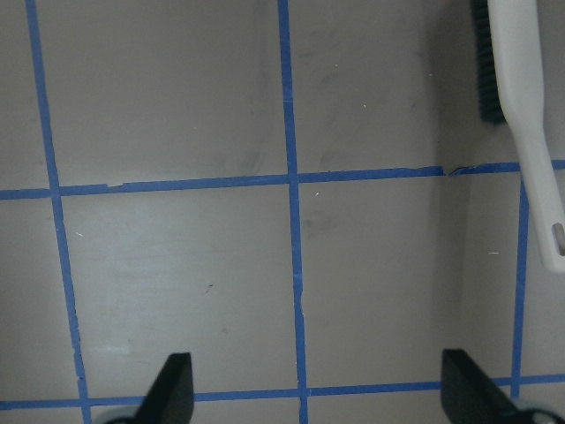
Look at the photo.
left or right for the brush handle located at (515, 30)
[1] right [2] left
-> [1] right
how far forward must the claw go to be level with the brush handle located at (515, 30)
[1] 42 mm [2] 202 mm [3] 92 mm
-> [2] 202 mm
